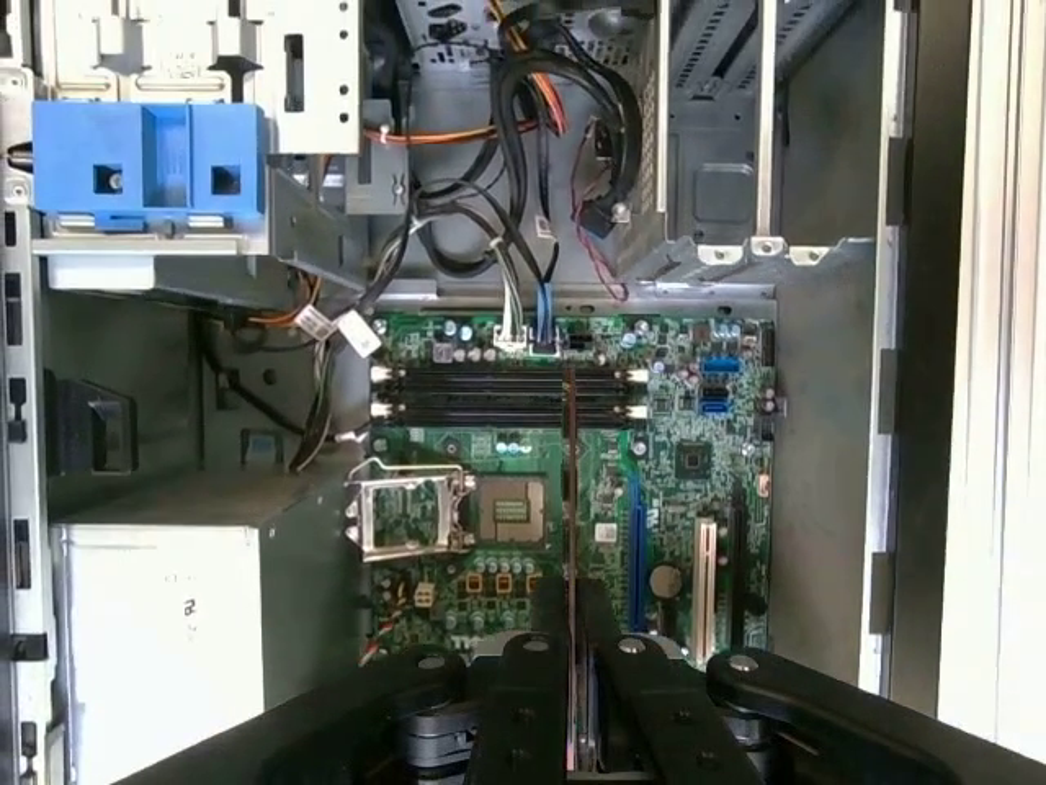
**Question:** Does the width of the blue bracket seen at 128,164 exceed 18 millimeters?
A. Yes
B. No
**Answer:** A

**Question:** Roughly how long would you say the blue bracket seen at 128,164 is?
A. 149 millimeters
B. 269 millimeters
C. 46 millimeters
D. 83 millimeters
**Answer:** D

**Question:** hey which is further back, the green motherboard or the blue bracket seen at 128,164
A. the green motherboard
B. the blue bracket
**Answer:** A

